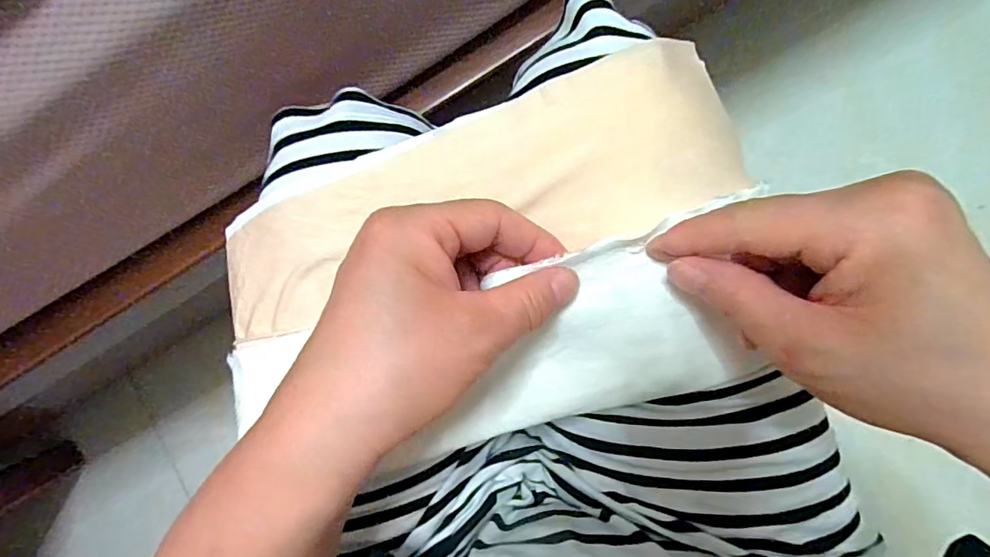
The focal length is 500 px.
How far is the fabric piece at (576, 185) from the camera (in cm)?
24.0
